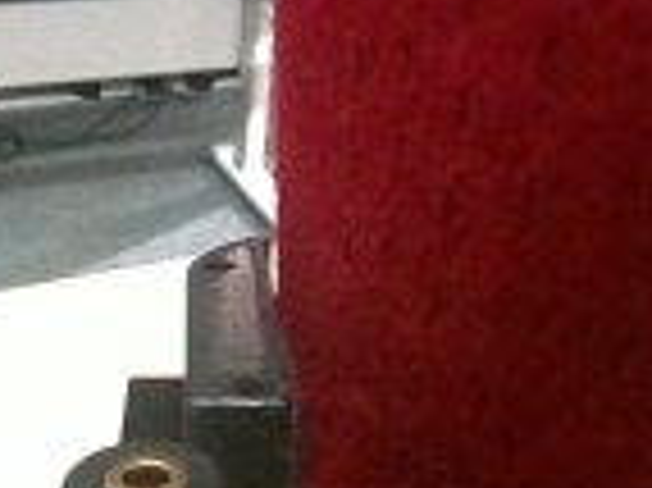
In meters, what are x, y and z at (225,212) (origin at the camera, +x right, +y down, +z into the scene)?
(-0.189, -0.058, 1.829)

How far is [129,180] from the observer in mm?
1901

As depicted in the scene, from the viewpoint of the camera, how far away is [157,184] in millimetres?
1900

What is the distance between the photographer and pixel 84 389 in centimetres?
44.8

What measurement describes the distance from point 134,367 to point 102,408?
3.5 cm

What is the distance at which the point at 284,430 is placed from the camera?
0.086m

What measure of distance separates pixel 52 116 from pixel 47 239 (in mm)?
538

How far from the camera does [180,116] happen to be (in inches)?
86.21

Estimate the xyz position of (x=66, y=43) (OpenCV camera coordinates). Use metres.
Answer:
(-0.447, -0.343, 1.671)

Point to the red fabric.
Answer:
[613,316]

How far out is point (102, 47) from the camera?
67.08 inches

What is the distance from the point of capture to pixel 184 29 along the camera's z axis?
175.8cm

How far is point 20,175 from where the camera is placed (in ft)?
6.102
